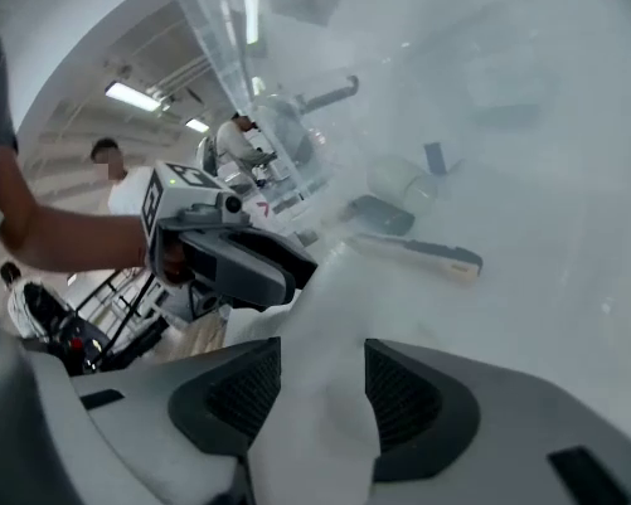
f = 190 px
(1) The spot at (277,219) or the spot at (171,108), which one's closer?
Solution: spot at (277,219)
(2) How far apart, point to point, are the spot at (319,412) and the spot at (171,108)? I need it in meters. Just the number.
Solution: 3.870
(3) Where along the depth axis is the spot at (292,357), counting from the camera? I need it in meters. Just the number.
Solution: 0.153
